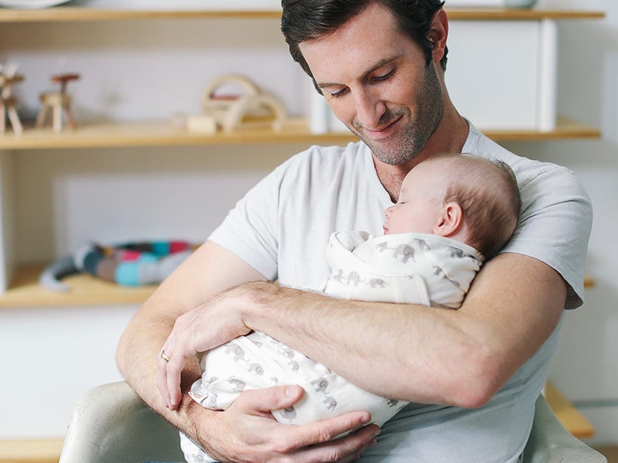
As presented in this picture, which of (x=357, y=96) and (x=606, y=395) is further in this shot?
(x=606, y=395)

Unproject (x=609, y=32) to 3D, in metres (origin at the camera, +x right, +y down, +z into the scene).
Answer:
(0.97, -0.64, 2.83)

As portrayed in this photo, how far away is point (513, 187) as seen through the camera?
131cm

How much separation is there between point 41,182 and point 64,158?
11 centimetres

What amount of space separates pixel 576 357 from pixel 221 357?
6.75 ft

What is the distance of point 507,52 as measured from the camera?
2.54 meters

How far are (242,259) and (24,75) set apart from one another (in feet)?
4.78

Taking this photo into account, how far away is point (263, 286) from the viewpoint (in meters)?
1.33

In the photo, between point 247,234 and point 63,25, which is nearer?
point 247,234

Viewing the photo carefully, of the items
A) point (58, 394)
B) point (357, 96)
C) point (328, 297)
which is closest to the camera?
point (328, 297)

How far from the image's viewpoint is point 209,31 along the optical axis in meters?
2.80

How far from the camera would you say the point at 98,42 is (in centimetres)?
279

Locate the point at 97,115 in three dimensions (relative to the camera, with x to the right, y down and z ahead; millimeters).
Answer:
(-678, -372, 2836)

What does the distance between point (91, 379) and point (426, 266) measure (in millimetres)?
1790

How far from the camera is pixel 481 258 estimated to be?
130 cm

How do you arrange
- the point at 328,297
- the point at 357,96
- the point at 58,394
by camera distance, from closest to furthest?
1. the point at 328,297
2. the point at 357,96
3. the point at 58,394

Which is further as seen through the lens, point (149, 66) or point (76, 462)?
point (149, 66)

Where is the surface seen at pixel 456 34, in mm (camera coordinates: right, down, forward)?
(422, -562, 2507)

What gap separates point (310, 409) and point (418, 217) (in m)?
0.32

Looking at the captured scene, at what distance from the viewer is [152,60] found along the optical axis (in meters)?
2.81

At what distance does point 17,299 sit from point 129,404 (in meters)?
1.20

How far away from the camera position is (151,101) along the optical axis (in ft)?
9.31

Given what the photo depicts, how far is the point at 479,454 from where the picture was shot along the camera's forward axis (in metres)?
1.37
